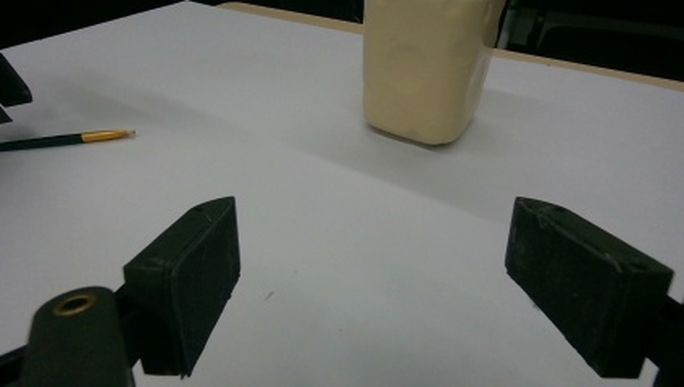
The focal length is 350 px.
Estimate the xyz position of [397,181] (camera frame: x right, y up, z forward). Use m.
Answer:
(0.040, 0.008, 0.251)

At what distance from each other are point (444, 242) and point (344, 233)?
6.0 cm

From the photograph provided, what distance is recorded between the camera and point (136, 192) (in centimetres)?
24.6

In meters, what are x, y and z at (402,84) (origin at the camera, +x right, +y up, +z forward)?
(0.044, 0.078, 0.251)

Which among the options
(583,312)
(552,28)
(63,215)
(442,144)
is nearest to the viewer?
(583,312)

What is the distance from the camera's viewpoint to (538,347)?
0.162 m

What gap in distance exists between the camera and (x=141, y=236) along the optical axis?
8.50 inches

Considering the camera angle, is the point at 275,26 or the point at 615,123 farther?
the point at 275,26

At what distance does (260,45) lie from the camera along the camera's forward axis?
457mm

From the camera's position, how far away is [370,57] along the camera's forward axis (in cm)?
25.3

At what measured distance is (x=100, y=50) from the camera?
1.484 feet

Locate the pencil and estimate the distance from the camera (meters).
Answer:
[65, 139], 0.287 meters

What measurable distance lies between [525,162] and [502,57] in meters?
0.255

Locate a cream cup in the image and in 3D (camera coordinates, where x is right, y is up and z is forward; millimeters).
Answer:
[425,65], at (56, 86, 234)

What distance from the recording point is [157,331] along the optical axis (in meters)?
0.066

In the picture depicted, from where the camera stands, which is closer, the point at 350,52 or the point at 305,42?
the point at 350,52

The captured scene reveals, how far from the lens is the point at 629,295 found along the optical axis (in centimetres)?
6.5

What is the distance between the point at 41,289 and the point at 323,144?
0.656 ft

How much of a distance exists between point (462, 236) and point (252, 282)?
12.5cm
